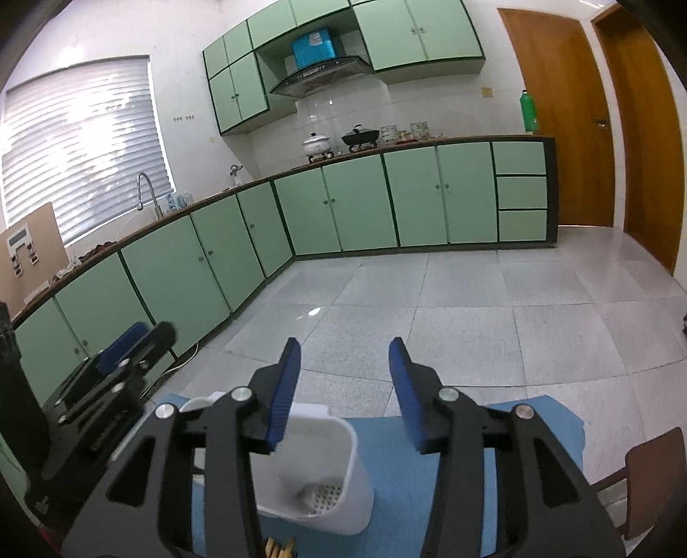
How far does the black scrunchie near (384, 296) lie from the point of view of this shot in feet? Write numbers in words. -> No black scrunchie visible
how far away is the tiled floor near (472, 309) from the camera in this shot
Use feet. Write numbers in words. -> Four feet
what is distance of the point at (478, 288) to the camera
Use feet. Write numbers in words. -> Four feet
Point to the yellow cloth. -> Not found
